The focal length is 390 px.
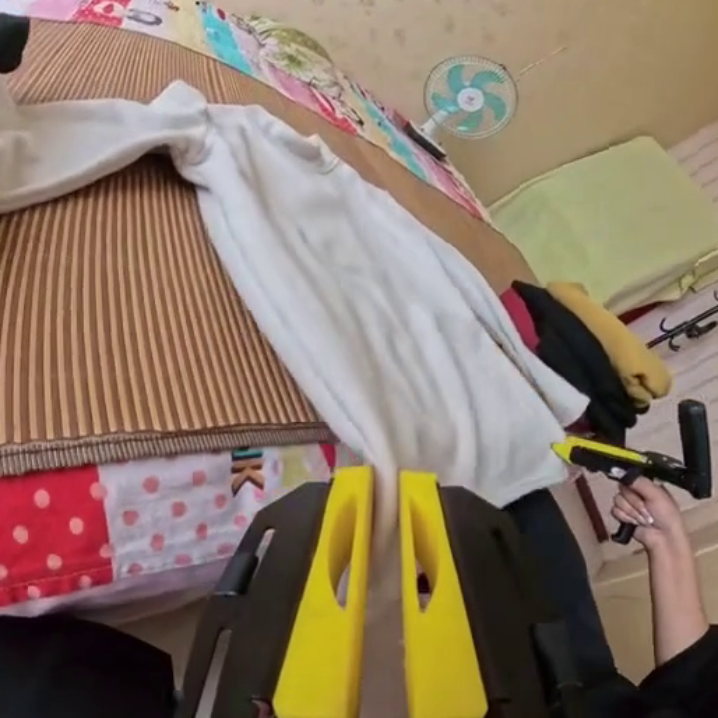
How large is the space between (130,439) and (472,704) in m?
0.254

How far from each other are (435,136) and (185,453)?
2182 mm

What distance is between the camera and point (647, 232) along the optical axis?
2.280m

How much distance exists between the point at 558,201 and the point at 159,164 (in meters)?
2.894

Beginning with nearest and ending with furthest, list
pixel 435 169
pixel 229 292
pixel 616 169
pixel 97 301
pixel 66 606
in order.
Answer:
pixel 66 606
pixel 97 301
pixel 229 292
pixel 435 169
pixel 616 169

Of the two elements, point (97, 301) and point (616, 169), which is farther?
point (616, 169)

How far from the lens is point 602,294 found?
2.412 meters

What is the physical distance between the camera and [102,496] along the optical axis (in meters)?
0.211

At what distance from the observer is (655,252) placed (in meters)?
2.243

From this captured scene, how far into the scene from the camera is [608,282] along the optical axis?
94.58 inches

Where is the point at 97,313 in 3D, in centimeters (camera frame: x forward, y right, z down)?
(27.8, -20.3, -4.8)

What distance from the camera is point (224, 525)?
0.271m

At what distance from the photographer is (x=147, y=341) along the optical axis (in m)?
0.292

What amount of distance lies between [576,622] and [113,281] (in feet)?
2.345

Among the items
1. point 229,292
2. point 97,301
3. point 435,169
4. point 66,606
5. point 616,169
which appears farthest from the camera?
point 616,169

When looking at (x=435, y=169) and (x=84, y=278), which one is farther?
(x=435, y=169)

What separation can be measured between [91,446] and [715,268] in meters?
3.449

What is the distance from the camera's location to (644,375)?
864 mm

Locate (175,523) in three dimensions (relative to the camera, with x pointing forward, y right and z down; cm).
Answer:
(24.3, -13.2, 10.6)

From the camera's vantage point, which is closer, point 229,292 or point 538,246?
point 229,292

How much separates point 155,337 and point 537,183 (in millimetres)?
3136

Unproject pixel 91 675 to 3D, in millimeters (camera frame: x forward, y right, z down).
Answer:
(177, -199, 199)

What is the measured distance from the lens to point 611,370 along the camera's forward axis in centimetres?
89.2
